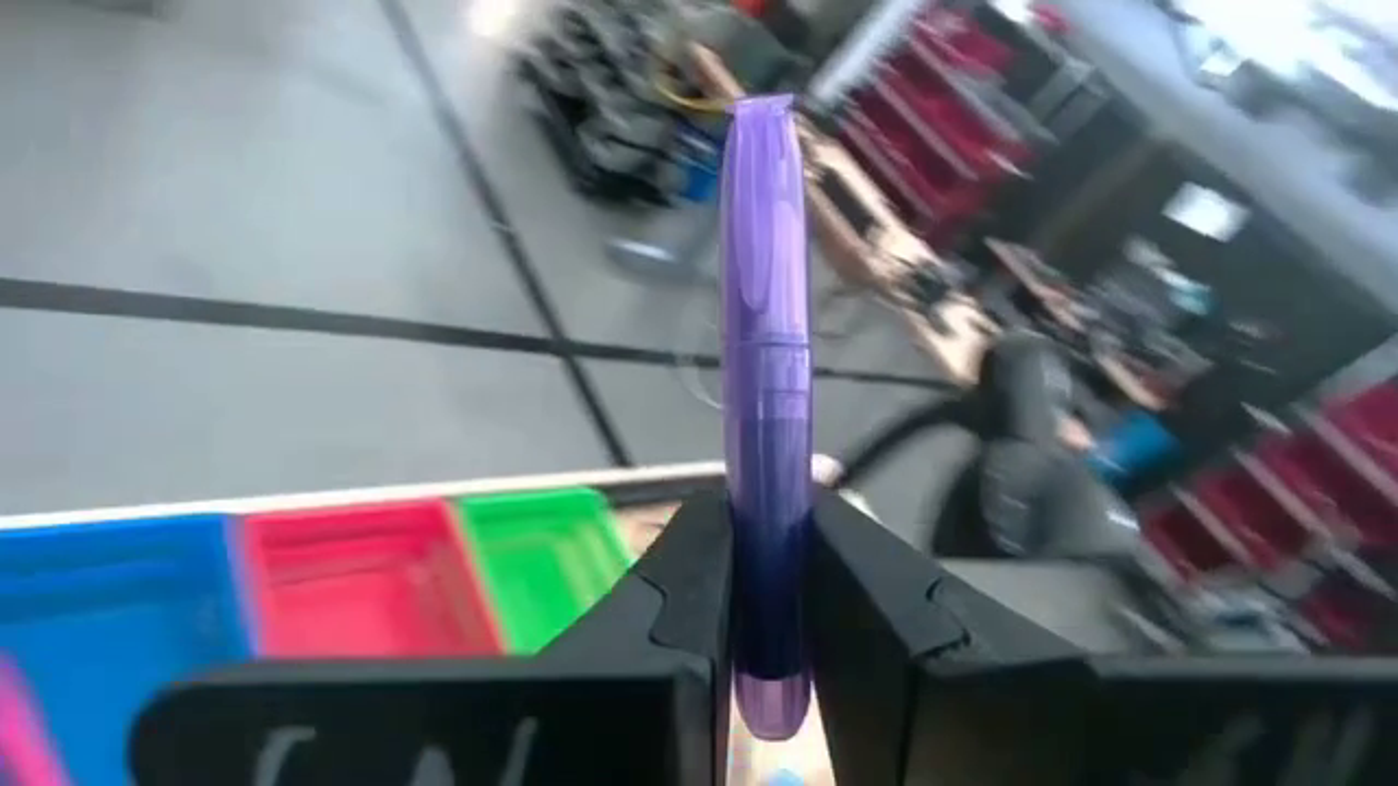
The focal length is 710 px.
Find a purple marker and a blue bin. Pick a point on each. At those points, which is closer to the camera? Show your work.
Purple marker: pixel (765, 188), depth ≈ 9.4 cm
Blue bin: pixel (119, 588), depth ≈ 32.3 cm
Compare the depths: 9.4 < 32.3
Closer: purple marker
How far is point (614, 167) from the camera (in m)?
3.019
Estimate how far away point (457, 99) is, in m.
2.926
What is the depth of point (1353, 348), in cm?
339.9
